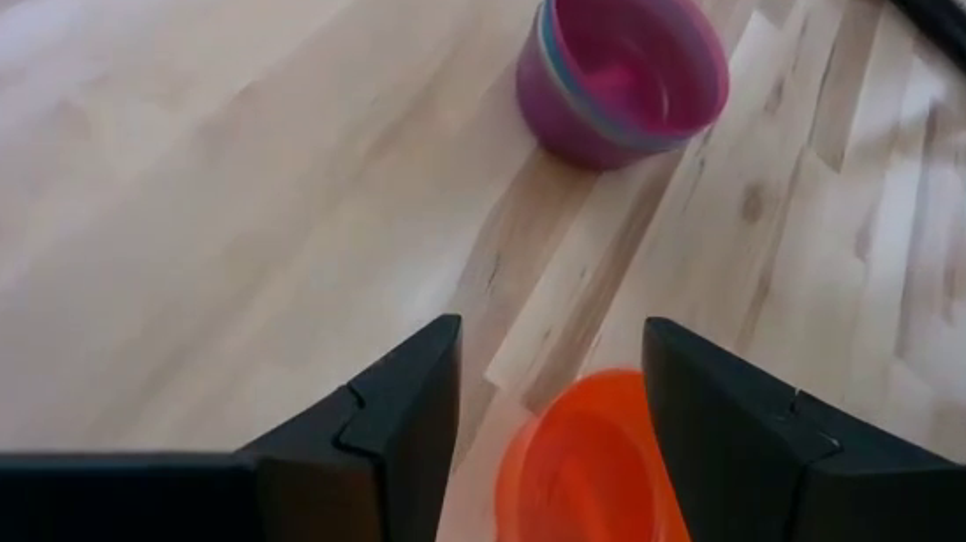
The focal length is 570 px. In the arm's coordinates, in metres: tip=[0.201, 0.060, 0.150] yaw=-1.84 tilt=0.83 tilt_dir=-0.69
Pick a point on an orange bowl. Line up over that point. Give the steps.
Orange bowl: at (585, 470)
Going straight down, the gripper lands at: (374, 422)
Gap right in the picture ~ 0.109 m
Gap up in the picture ~ -0.019 m
Picture right, in the arm's axes = (cos(yaw), sin(yaw)) = (cos(-1.84), sin(-1.84)) = (-0.266, -0.964)
Picture up, in the arm's axes = (-sin(yaw), cos(yaw)) = (0.964, -0.266)
Move = gap right * picture right + gap up * picture up = 0.109 * (-0.266, -0.964) + (-0.019) * (0.964, -0.266) = (-0.047, -0.100) m
Target = tip + move = (0.201, 0.060) + (-0.047, -0.100) = (0.154, -0.040) m
Distance to move = sqrt((-0.047)**2 + (-0.100)**2) = 0.110 m
Lined up already (within 0.02 m)? 0.110 >= 0.02, so no
